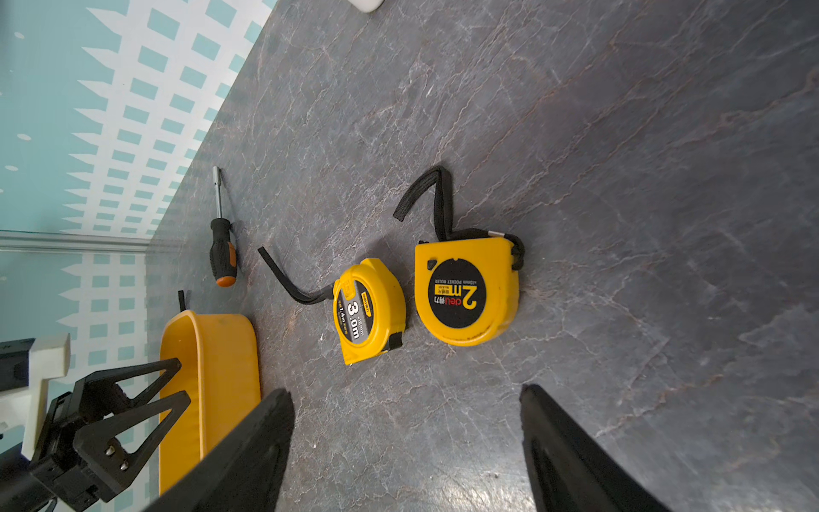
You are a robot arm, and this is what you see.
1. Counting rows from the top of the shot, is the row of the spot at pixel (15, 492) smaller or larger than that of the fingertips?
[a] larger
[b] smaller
a
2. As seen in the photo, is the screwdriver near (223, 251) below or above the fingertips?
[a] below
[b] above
b
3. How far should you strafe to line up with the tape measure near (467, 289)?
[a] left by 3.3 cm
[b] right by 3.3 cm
b
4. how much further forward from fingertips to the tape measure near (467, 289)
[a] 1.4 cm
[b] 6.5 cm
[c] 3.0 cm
b
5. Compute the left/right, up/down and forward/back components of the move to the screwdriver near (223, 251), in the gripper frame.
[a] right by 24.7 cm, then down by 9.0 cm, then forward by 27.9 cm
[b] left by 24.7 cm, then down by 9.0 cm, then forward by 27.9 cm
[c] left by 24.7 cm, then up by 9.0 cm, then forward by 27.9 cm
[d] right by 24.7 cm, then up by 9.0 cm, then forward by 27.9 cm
b
